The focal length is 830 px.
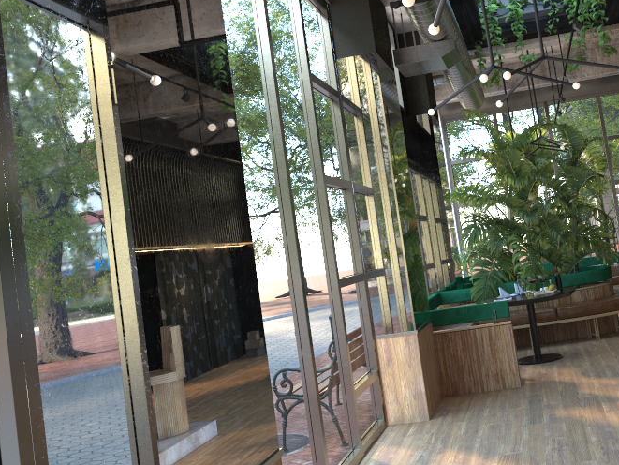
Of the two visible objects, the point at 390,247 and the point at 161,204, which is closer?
the point at 161,204

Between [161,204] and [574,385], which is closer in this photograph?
[161,204]

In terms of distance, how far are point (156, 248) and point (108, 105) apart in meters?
0.46

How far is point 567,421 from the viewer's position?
249 inches

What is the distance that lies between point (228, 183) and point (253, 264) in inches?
14.6

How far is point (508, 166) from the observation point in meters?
11.5

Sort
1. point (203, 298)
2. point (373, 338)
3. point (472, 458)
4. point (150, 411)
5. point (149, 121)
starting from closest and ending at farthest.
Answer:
point (150, 411) < point (149, 121) < point (203, 298) < point (472, 458) < point (373, 338)

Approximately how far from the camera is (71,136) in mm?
2582

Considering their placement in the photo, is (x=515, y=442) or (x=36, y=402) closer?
(x=36, y=402)

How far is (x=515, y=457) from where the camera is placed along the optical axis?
18.4 ft

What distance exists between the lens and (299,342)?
17.9 feet

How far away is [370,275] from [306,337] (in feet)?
6.63

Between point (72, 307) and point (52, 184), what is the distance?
1.21ft

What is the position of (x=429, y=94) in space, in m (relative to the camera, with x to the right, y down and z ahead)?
(1.66, -1.92, 11.41)

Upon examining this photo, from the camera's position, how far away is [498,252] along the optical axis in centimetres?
1088

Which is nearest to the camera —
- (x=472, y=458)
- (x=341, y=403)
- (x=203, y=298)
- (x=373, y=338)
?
(x=203, y=298)

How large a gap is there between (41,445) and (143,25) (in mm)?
1326

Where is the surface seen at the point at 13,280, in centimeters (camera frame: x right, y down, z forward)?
(-86, 14, 262)

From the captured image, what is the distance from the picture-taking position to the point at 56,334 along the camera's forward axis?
102 inches

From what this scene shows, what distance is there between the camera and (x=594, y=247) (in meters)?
11.2

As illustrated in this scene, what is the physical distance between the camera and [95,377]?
256cm

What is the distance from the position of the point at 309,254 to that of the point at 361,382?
1.40 m

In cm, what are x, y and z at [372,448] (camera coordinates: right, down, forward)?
(50, 168, 661)
